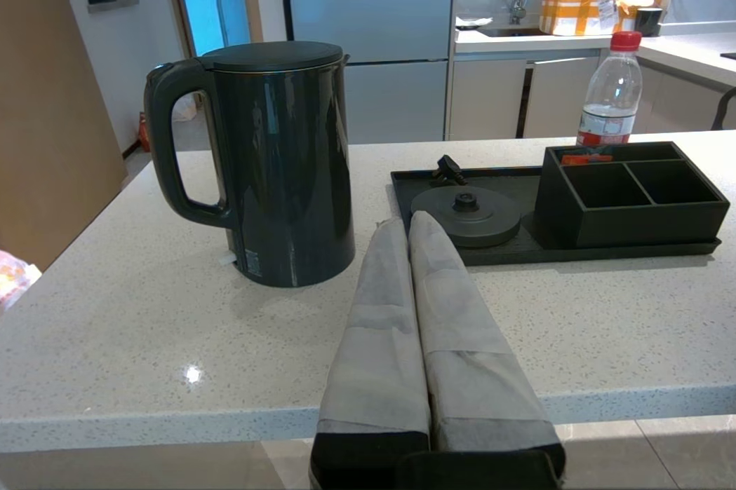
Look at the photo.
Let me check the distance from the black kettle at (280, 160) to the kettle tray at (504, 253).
26.4 centimeters

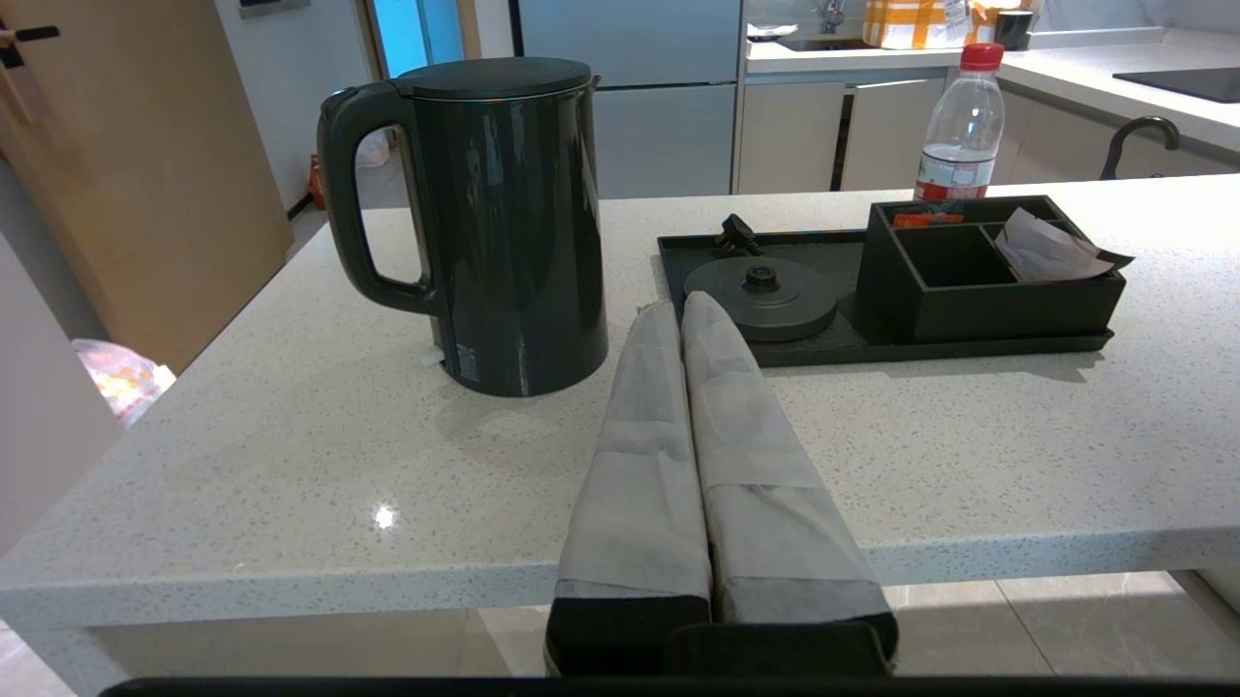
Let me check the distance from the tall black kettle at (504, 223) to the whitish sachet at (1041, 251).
42.4 centimeters

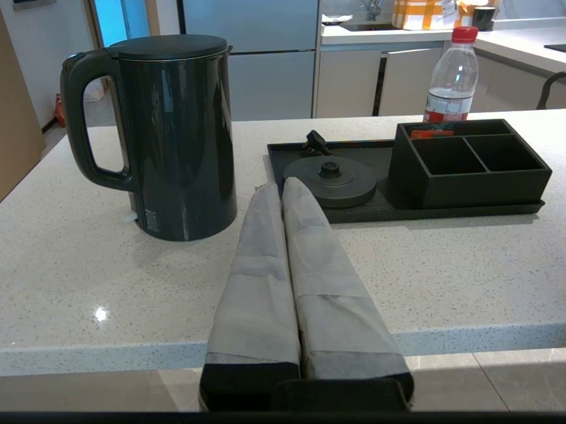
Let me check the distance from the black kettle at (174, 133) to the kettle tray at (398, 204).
33.0 centimeters

